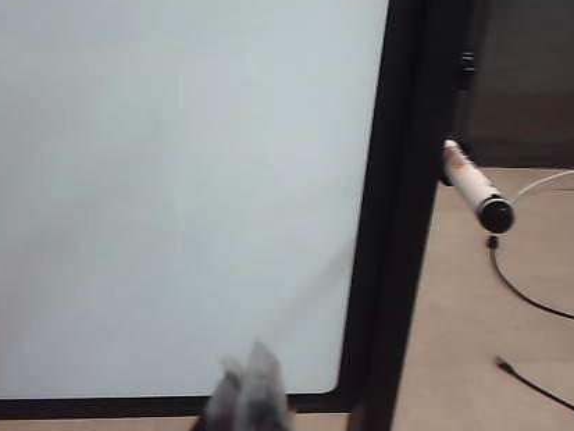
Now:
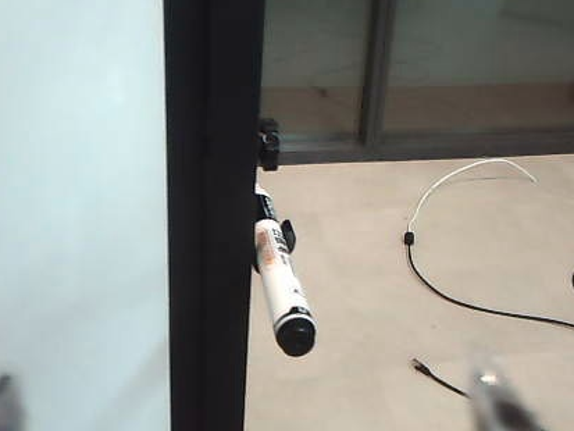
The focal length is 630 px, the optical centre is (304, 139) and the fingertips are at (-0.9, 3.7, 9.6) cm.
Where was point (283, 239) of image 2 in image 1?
[466, 154]
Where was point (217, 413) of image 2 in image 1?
[386, 313]
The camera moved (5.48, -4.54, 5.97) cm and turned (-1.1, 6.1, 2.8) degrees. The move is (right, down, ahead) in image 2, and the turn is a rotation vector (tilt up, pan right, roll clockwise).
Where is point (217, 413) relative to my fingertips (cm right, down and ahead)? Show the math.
Match in image 1: (386, 313)
Lens distortion: small
Corrected for the turn = (386, 313) rotated by (1.1, -6.1, -2.8) degrees = (326, 296)
Disparity in y = 296 − 413 = -117 px
Pixels from centre = 296 − 139 = 157 px
Depth = (focal length × move down − pixels from centre × move ahead) / disparity = (630 × (-4.54) − 157 × 5.97) / (-117) = (-2860.2 − 937.29) / (-117) = -3797.49 / (-117) = 32.5 cm
Right of the camera ≈ -4.4 cm
Down from the camera ≈ 14.0 cm
From the fingertips = (right, down, depth) − fingertips = (-4.4, 14.0, 32.5) − (-0.9, 3.7, 9.6) = (-3.5, 10.3, 22.9) cm
Is that point where the fingertips would close? no
